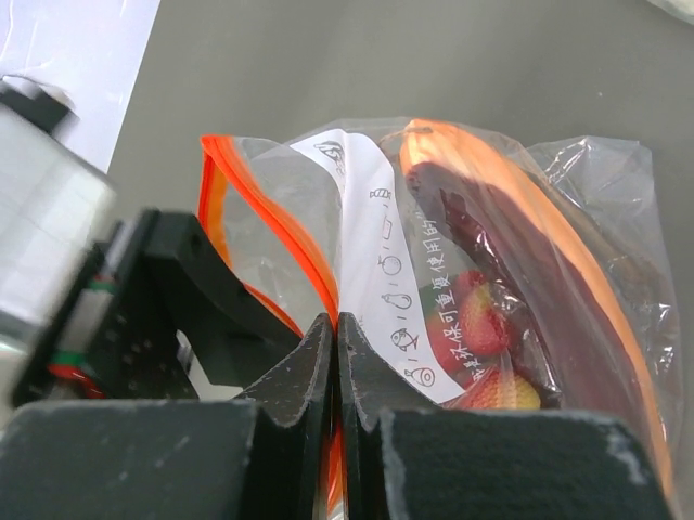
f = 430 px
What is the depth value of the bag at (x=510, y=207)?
0.219 m.

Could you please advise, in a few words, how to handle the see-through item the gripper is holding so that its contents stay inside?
Keep it upright and lift gently.

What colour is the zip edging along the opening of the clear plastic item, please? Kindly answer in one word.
Orange

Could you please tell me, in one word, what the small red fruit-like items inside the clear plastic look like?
Strawberries

